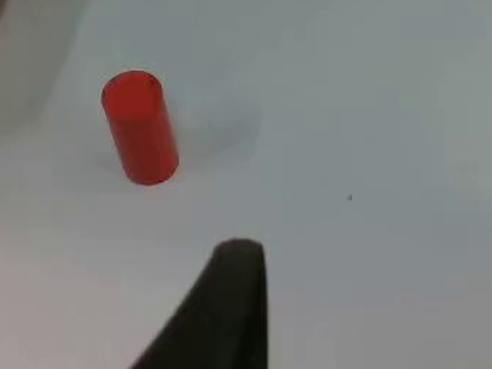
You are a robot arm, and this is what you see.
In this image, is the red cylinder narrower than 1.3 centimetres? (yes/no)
no

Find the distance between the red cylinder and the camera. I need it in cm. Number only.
40.5

